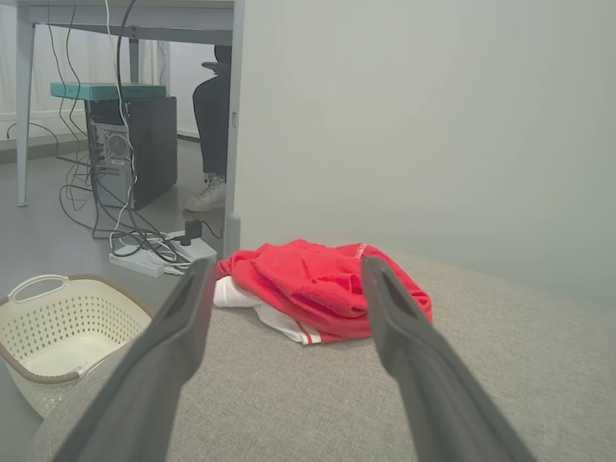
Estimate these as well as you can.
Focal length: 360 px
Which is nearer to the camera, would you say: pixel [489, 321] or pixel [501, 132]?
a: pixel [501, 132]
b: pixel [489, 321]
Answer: b
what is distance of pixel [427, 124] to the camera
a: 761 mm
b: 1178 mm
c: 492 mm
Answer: a
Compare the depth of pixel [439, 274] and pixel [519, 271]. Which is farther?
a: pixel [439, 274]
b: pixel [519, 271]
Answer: b
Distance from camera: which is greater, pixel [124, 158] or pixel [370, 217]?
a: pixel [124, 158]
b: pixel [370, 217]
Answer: a
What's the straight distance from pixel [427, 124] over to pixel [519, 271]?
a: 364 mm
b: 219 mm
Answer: a
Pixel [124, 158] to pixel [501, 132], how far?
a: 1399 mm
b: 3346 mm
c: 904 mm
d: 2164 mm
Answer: a
